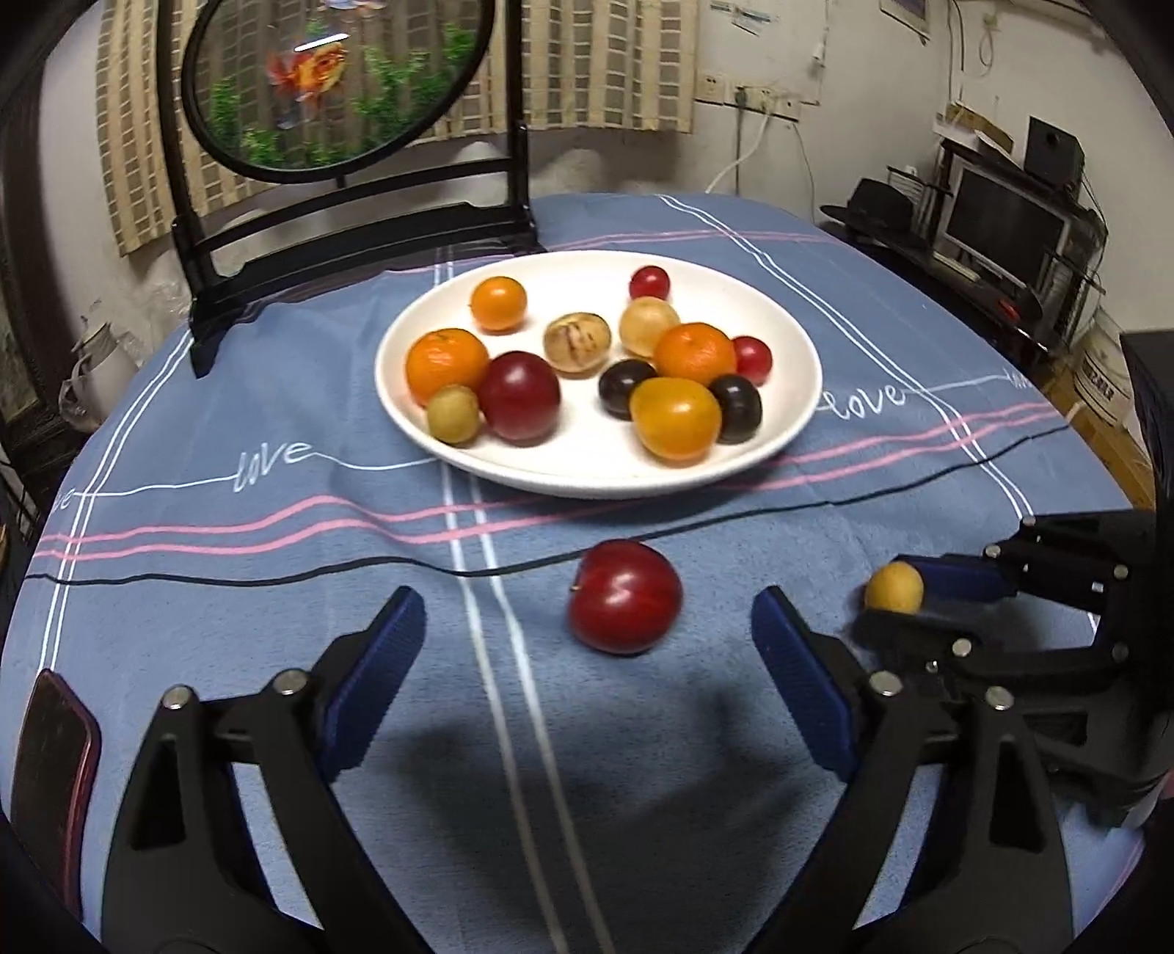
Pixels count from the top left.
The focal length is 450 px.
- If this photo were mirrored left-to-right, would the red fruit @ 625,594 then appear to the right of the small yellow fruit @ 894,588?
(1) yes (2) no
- (1)
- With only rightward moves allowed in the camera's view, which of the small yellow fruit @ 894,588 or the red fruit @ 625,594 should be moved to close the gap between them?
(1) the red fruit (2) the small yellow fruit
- (1)
